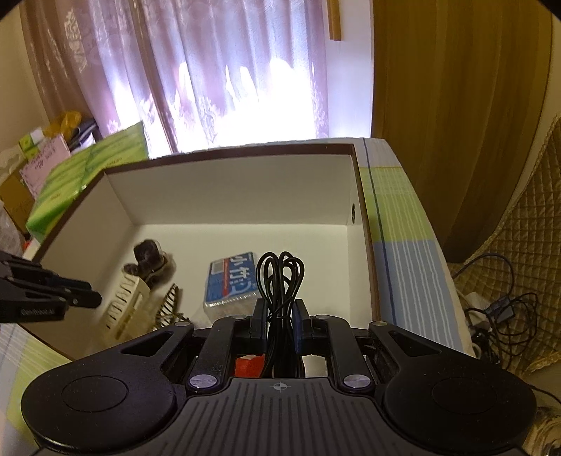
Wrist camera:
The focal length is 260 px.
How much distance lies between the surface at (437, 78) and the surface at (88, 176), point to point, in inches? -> 26.5 inches
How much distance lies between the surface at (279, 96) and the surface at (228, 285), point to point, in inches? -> 49.1 inches
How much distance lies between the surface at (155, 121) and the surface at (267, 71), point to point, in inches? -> 26.0 inches
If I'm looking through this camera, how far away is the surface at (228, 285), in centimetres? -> 23.2 centimetres
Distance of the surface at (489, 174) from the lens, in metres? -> 0.517 metres
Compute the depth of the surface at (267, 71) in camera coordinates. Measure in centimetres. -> 109.6 centimetres
